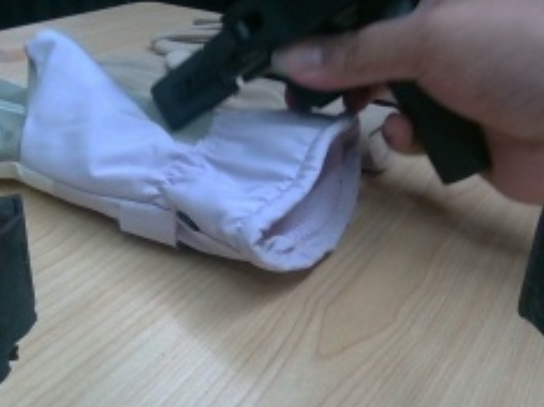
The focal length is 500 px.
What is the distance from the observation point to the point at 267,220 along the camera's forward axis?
0.580 ft

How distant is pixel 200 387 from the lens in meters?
0.15

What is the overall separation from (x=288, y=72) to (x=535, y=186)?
9.9 centimetres

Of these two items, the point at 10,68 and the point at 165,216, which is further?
the point at 10,68

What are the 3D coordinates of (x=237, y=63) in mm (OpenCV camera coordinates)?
(-15, -59, 210)

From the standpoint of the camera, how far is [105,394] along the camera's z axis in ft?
0.49

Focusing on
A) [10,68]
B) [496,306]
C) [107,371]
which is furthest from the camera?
[10,68]

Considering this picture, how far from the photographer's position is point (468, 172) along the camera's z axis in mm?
200

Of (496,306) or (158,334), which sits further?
(496,306)

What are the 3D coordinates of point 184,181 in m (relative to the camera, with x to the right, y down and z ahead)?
(-0.034, -0.009, 0.193)

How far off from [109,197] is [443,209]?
0.16 m

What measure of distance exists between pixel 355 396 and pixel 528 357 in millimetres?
63

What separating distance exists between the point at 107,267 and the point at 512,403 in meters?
0.15

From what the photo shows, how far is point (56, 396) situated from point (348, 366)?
0.09 m

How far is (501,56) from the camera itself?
16.6 centimetres

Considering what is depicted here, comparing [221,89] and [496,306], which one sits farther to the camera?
[221,89]

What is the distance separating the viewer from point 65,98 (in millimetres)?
227

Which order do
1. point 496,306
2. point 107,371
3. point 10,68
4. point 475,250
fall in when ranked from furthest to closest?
point 10,68, point 475,250, point 496,306, point 107,371

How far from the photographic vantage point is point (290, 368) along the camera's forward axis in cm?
16.4

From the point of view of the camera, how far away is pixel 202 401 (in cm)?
15.1

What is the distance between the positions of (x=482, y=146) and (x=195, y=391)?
0.14 meters

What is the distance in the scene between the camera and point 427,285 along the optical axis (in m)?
0.20

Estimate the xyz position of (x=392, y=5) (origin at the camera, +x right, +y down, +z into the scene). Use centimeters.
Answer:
(4.5, -7.5, 19.4)
